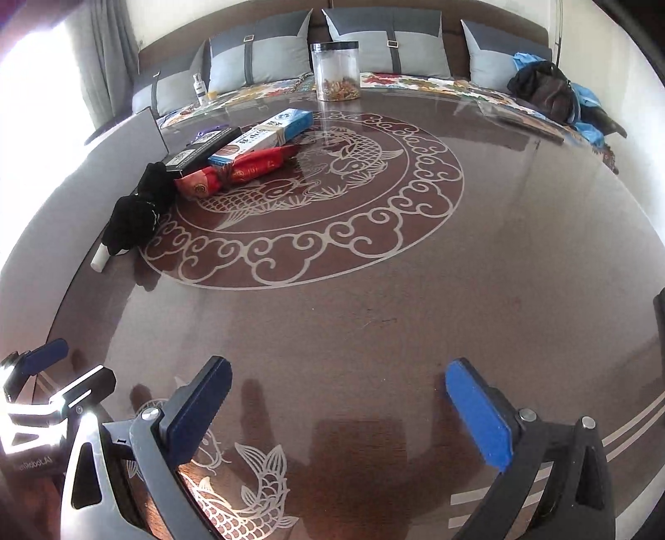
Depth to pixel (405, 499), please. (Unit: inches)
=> 3.2 in
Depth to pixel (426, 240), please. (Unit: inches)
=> 6.5 in
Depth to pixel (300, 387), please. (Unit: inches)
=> 4.6 in
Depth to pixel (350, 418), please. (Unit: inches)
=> 4.2 in
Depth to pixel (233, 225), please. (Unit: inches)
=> 7.5 in
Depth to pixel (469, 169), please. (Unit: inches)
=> 8.5 in
